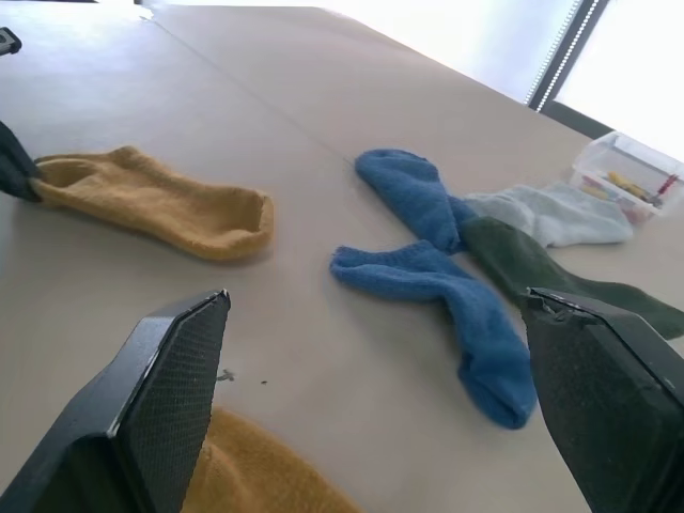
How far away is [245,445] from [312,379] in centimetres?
5.2

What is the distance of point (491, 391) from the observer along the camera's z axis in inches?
8.85

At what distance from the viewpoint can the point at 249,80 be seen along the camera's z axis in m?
0.491

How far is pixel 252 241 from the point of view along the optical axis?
10.43 inches

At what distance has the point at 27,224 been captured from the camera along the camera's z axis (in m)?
0.250

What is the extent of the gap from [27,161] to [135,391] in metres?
0.272

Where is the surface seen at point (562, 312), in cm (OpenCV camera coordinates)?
(4.6, 1.1, 8.4)

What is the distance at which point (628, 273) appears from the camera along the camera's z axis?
1.184 ft

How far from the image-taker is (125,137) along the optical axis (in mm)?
346

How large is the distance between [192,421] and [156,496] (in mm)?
16

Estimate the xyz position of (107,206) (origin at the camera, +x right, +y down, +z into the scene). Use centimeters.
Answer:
(-14.0, -3.1, 26.0)

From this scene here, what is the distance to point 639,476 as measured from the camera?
61 millimetres

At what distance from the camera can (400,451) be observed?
0.199 m

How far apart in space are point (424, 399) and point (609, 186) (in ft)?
1.181

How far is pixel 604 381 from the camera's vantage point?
0.223ft

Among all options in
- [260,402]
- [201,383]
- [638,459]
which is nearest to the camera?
[638,459]

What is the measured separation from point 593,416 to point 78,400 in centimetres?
8.2

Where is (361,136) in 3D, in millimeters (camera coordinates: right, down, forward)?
(29, -128, 444)

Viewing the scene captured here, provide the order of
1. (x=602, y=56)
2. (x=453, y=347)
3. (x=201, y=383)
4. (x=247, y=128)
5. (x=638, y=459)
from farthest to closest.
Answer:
(x=602, y=56), (x=247, y=128), (x=453, y=347), (x=201, y=383), (x=638, y=459)

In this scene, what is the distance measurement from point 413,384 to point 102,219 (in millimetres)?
216

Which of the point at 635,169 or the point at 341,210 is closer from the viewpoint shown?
the point at 341,210

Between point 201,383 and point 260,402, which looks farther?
point 260,402

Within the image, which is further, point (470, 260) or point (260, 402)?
point (470, 260)
